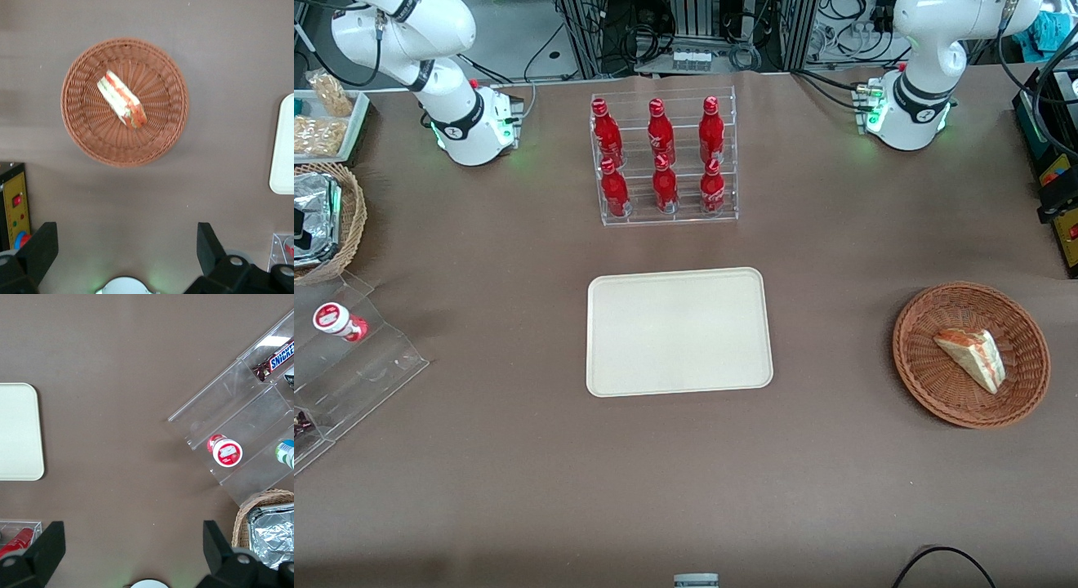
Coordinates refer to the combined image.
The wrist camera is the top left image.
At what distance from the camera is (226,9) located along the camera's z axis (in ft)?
1.796

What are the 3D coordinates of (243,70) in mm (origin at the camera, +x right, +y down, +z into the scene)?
(234, -185, 576)

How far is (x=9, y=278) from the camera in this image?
0.092m

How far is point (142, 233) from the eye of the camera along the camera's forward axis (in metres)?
0.681

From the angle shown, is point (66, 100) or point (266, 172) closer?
point (66, 100)

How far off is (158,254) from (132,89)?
477mm

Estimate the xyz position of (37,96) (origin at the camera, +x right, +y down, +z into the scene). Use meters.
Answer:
(-0.277, -0.126, 0.601)

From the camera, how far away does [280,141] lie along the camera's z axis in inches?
24.09

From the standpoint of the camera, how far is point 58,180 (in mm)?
650

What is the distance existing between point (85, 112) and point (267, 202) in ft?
1.789

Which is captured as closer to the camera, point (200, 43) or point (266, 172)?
point (200, 43)

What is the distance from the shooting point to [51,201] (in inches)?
26.16

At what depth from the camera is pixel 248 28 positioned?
555 mm

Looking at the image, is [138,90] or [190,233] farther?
[190,233]

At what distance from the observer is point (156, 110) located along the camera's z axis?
58.9 centimetres

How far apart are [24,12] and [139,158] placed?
437 millimetres

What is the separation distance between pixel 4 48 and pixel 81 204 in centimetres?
44.1
